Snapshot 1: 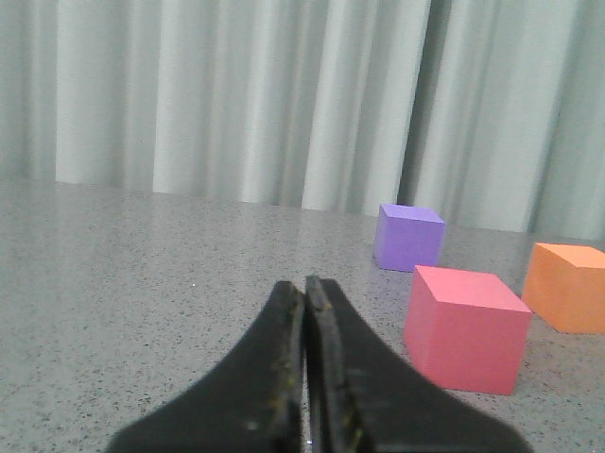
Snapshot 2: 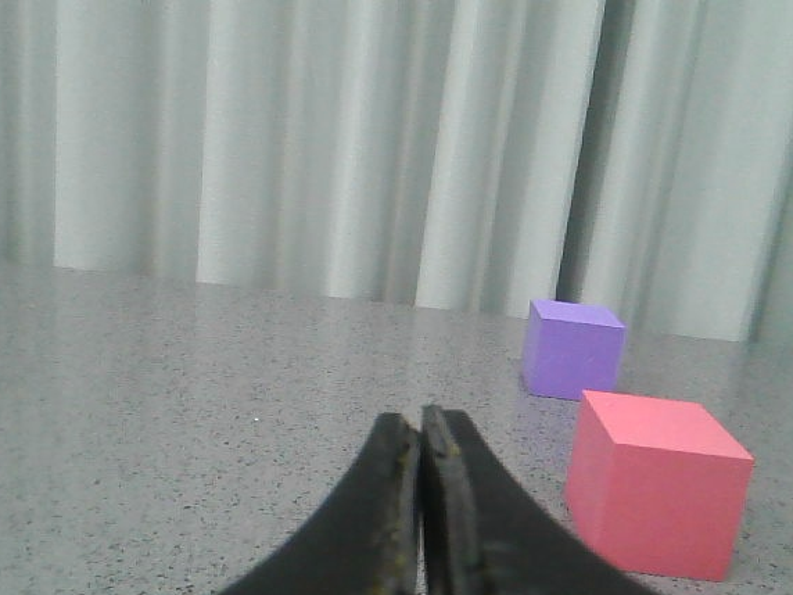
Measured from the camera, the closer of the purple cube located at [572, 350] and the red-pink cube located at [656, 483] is the red-pink cube.
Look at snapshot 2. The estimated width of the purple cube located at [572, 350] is 6.9 cm.
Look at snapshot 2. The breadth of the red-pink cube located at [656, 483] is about 8.2 cm.
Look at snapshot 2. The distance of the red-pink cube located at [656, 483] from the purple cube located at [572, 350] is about 20.3 cm.
